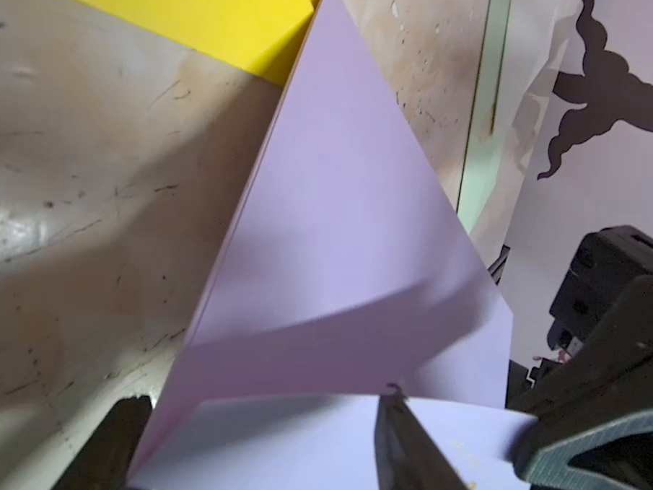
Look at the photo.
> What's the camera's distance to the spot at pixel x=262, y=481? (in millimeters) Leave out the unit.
105
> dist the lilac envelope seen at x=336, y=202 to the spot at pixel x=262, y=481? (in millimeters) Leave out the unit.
62
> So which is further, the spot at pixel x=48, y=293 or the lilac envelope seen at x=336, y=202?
lilac envelope seen at x=336, y=202
